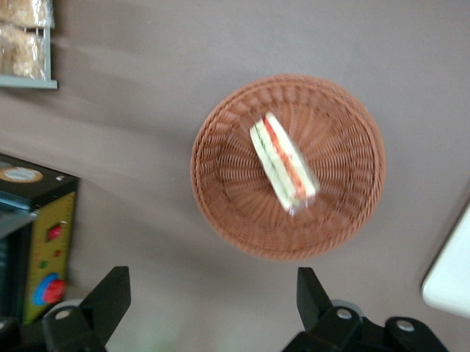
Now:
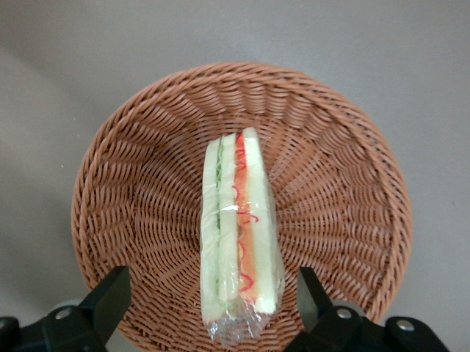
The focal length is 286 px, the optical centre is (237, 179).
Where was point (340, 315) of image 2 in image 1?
on the gripper
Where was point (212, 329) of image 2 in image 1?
[291, 211]
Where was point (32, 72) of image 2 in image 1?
[139, 134]
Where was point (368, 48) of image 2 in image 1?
[316, 37]
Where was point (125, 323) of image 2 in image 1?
[245, 244]
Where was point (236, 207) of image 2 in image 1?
[279, 155]
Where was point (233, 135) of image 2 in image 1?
[261, 119]
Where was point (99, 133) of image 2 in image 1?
[194, 149]
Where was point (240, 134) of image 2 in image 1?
[264, 118]
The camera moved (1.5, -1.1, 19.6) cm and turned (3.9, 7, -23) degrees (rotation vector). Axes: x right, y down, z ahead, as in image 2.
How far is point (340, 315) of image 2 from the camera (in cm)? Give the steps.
Match in image 1: it moves with the camera, so can't triangulate
Depth: about 10.2 cm
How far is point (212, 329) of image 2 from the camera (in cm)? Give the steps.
Match in image 1: (291, 211)
Lens distortion: small
With the camera's turn undone = (291, 211) rotated by (-3.9, -7, 23) degrees = (236, 242)
Shift in y = 242 - 329 = -87 px
Pixels from centre = 242 - 179 = 63 px
Depth = (focal length * move down - pixels from centre * move ahead) / shift = (286 * (-1.1) - 63 * 19.6) / (-87) = (-314.6 - 1234.8) / (-87) = -1549.4 / (-87) = 17.8 cm
